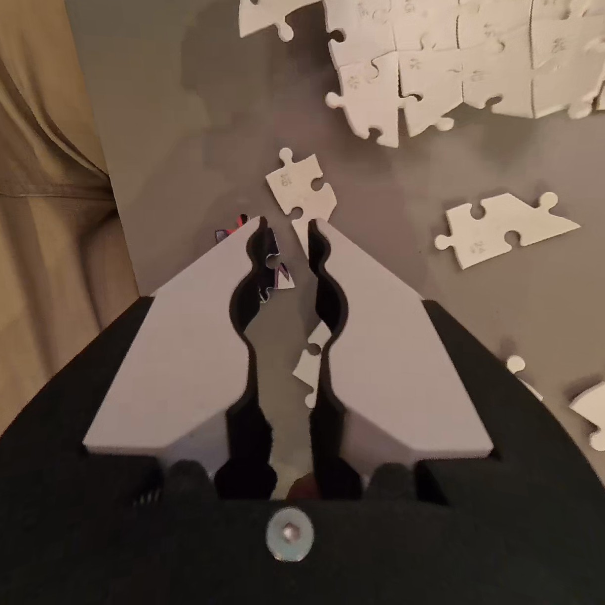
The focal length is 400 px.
Input: Camera distance of the spot at [111, 435]?
(1) 10.9 cm (2) 17.9 cm (3) 6.6 cm
Output: 3
Input: please estimate depth for the spot at [501, 197]
(1) 14.8 cm (2) 9.7 cm (3) 6.4 cm
Output: 1
Input: Estimate the distance between the camera and the spot at [456, 184].
(1) 33.2 cm (2) 15.3 cm
Output: 2
Input: Quick one: the spot at [88, 423] nearer the lens than the spot at [329, 174]?
(1) Yes (2) No
Output: 1
Input: Estimate the distance between the camera and the spot at [551, 357].
(1) 10.2 cm (2) 15.2 cm
Output: 2
Input: Based on this photo, what's the distance between the spot at [88, 423] and the spot at [329, 174]?
(1) 7.6 cm (2) 12.9 cm (3) 22.1 cm
Output: 2
Input: The spot at [596, 199] from the spot at [456, 184], distance?
(1) 9.6 cm (2) 4.8 cm (3) 19.5 cm
Output: 2
Input: Tell me the distance from the viewpoint to the spot at [596, 199].
(1) 8.6 cm (2) 14.3 cm
Output: 2
